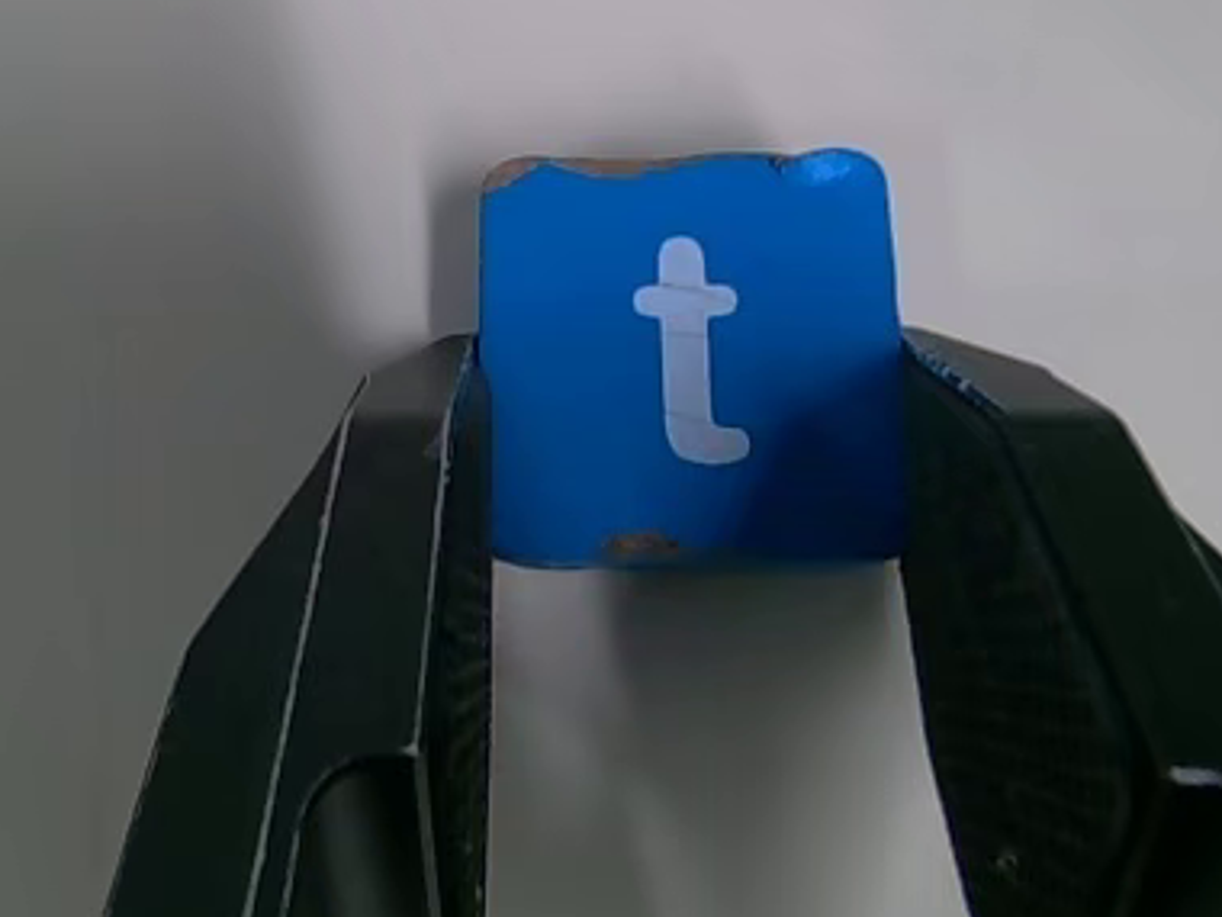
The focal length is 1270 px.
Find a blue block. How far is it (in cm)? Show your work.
Position in the image: (686, 352)
Edge pixels: (684, 163), (696, 561)
Apparent size = √((696 − 684)² + (561 − 163)²) = 398 px
Actual size ≈ 3.0 cm
Distance from the camera = focal length × actual size ÷ apparent size = 1270 × 3.0 ÷ 398 = 9.6 cm
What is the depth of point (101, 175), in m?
0.113
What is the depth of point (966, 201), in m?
0.110
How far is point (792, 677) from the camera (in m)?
0.101
